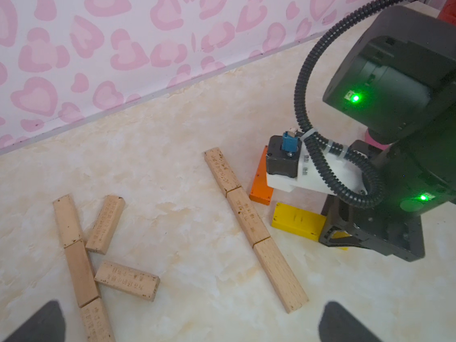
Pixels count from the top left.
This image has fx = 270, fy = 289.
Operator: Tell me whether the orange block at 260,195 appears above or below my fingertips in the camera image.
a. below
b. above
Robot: b
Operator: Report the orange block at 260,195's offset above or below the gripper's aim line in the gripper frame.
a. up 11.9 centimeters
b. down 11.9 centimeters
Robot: b
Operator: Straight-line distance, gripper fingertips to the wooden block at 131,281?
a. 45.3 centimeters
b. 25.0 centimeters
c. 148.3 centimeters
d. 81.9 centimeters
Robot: b
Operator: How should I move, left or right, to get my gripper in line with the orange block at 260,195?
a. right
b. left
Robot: a
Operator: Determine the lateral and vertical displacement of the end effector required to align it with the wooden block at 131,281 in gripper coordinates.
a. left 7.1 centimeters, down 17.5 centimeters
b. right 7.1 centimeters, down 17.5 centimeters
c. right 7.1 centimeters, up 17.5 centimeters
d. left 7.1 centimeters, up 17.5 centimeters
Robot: a
